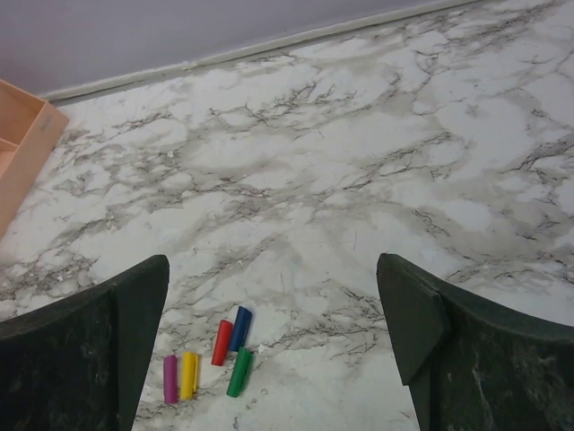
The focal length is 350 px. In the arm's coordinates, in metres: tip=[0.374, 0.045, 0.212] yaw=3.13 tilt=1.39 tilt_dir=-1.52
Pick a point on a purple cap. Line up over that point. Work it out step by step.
Purple cap: at (170, 361)
Where the gripper would land: (340, 338)
Error right in the image ≈ -0.165 m
Error up in the image ≈ -0.014 m
Image right, in the arm's axes = (cos(yaw), sin(yaw)) = (cos(3.13), sin(3.13)) = (-1.000, 0.012)
Image up, in the arm's axes = (-sin(yaw), cos(yaw)) = (-0.012, -1.000)
Move = error right * image right + error up * image up = -0.165 * (-1.000, 0.012) + (-0.014) * (-0.012, -1.000) = (0.165, 0.012) m
Target = tip + move = (0.374, 0.045) + (0.165, 0.012) = (0.539, 0.057) m
Distance to move = sqrt(0.165^2 + 0.012^2) = 0.165 m
Lined up to begin with (within 0.02 m)? 0.165 >= 0.02, so no
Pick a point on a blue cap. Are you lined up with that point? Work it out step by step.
Blue cap: at (242, 323)
Where the gripper would land: (340, 338)
Error right in the image ≈ -0.090 m
Error up in the image ≈ 0.017 m
Image right, in the arm's axes = (cos(yaw), sin(yaw)) = (cos(3.13), sin(3.13)) = (-1.000, 0.012)
Image up, in the arm's axes = (-sin(yaw), cos(yaw)) = (-0.012, -1.000)
Move = error right * image right + error up * image up = -0.090 * (-1.000, 0.012) + 0.017 * (-0.012, -1.000) = (0.090, -0.018) m
Target = tip + move = (0.374, 0.045) + (0.090, -0.018) = (0.464, 0.027) m
Distance to move = sqrt(0.090^2 + (-0.018)^2) = 0.092 m
Lined up (within 0.02 m)? 0.092 >= 0.02, so no
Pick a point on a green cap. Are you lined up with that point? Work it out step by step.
Green cap: at (244, 359)
Where the gripper would land: (340, 338)
Error right in the image ≈ -0.088 m
Error up in the image ≈ -0.015 m
Image right, in the arm's axes = (cos(yaw), sin(yaw)) = (cos(3.13), sin(3.13)) = (-1.000, 0.012)
Image up, in the arm's axes = (-sin(yaw), cos(yaw)) = (-0.012, -1.000)
Move = error right * image right + error up * image up = -0.088 * (-1.000, 0.012) + (-0.015) * (-0.012, -1.000) = (0.088, 0.014) m
Target = tip + move = (0.374, 0.045) + (0.088, 0.014) = (0.462, 0.059) m
Distance to move = sqrt(0.088^2 + 0.014^2) = 0.089 m
Lined up (within 0.02 m)? 0.089 >= 0.02, so no
